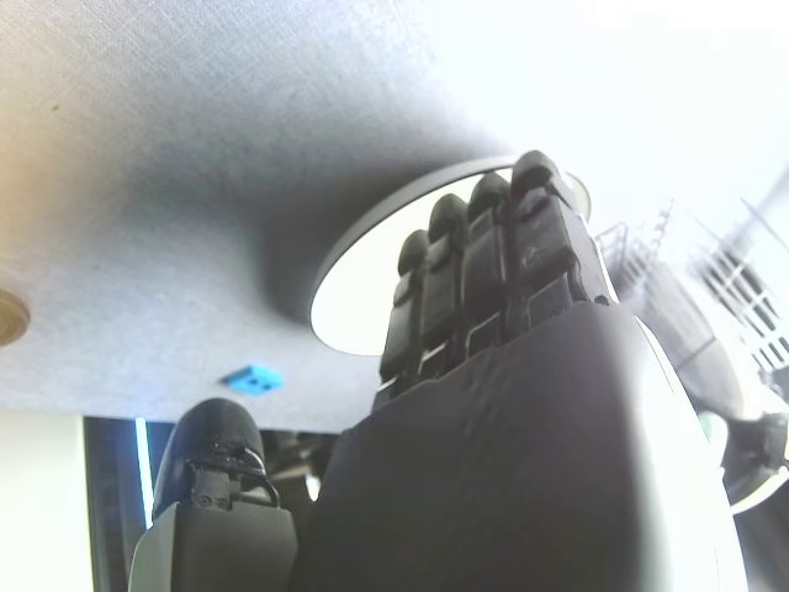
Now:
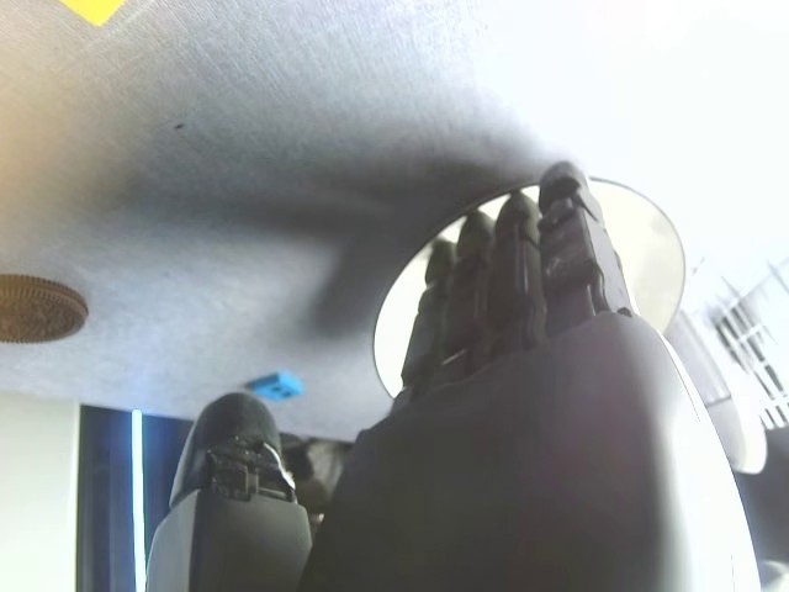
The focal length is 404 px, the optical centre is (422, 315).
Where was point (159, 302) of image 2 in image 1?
[100, 299]
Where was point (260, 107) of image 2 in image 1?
[131, 78]
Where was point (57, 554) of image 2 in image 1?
[73, 566]
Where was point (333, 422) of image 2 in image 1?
[329, 413]
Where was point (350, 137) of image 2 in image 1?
[239, 100]
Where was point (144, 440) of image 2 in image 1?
[150, 447]
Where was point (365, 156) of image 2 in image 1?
[262, 119]
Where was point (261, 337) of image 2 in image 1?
[221, 327]
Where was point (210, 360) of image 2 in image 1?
[175, 357]
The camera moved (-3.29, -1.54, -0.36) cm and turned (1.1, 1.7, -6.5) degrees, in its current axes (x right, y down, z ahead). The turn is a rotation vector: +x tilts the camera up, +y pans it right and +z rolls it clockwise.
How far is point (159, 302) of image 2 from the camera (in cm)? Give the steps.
Match in image 1: (100, 299)
Lens distortion: small
With the camera's turn undone = (100, 299) rotated by (-1.1, -1.7, 6.5) degrees = (84, 269)
Disparity in x = 84 − 159 = -75 px
Pixels from centre = 84 − 422 = -338 px
Depth = (focal length × move right − pixels from centre × move ahead) ÷ disparity = (404 × (-3.29) − (-338) × (-0.36)) ÷ (-75) = (-1329.16 − 121.68) ÷ (-75) = -1450.84 ÷ (-75) = 19.3 cm
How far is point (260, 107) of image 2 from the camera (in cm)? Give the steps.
Match in image 1: (131, 78)
Lens distortion: small
With the camera's turn undone = (131, 78) rotated by (-1.1, -1.7, 6.5) degrees = (145, 51)
Disparity in x = 145 − 260 = -115 px
Pixels from centre = 145 − 422 = -277 px
Depth = (focal length × move right − pixels from centre × move ahead) ÷ disparity = (404 × (-3.29) − (-277) × (-0.36)) ÷ (-115) = (-1329.16 − 99.72) ÷ (-115) = -1428.88 ÷ (-115) = 12.4 cm
